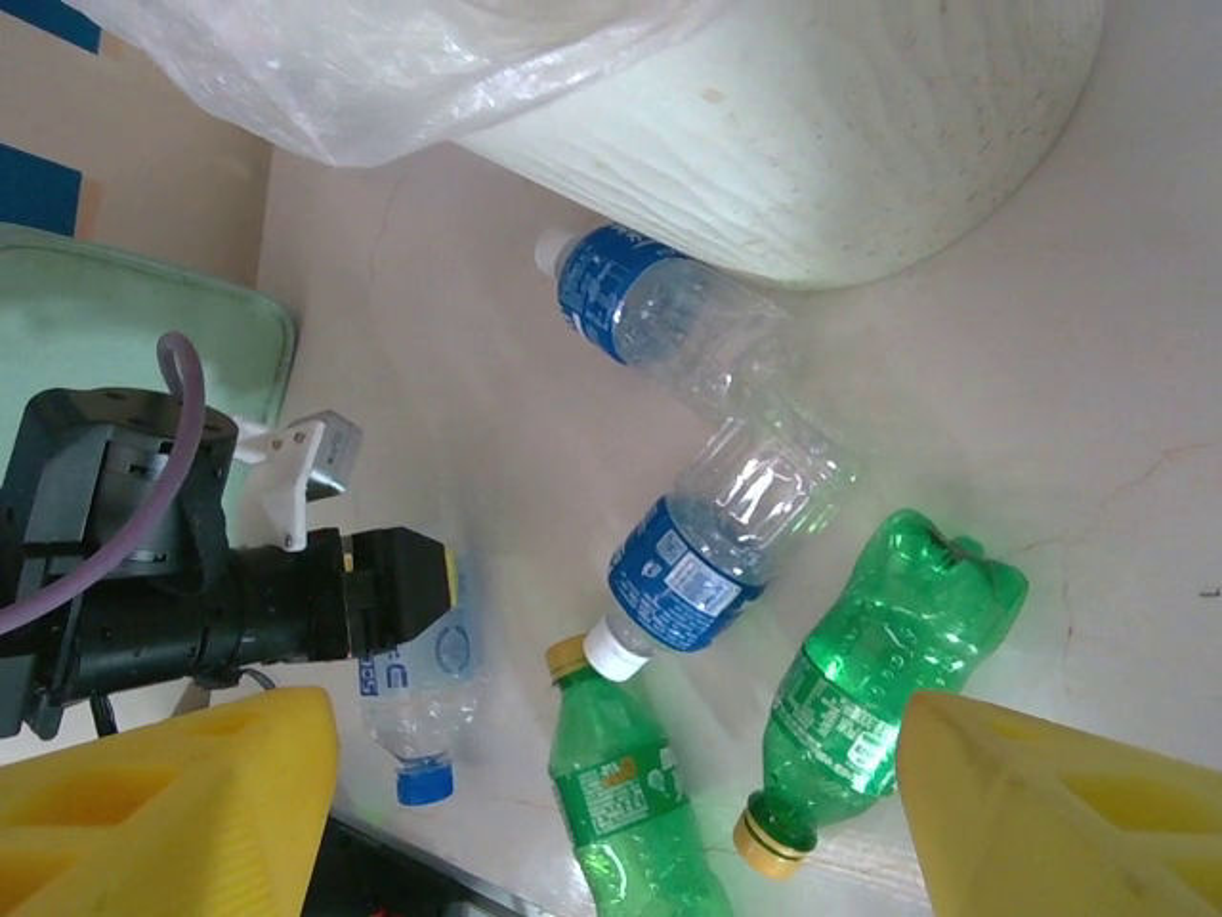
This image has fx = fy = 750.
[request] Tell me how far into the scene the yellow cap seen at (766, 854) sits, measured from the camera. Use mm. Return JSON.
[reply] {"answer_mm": 307}
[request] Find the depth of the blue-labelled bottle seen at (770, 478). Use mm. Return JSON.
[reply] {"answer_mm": 306}
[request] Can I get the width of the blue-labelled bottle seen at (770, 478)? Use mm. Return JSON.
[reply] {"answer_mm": 61}
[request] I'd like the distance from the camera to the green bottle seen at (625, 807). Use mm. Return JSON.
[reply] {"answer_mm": 335}
